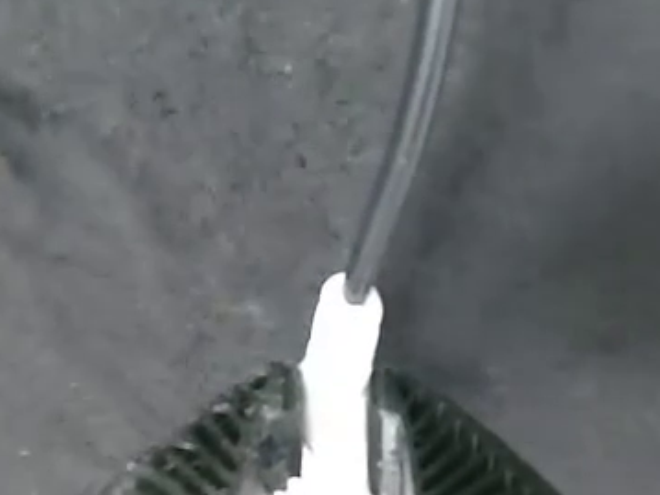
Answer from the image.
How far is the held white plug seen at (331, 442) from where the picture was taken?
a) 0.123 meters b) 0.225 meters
a) 0.123 meters

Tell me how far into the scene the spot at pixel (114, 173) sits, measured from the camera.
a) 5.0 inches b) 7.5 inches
a) 5.0 inches

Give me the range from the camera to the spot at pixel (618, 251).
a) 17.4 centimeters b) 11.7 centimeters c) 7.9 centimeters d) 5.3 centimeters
b) 11.7 centimeters

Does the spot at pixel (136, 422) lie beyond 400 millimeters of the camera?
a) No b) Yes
a) No

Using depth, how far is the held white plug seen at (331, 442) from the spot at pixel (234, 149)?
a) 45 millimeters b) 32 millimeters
a) 45 millimeters

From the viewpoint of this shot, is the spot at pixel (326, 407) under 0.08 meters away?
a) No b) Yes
a) No

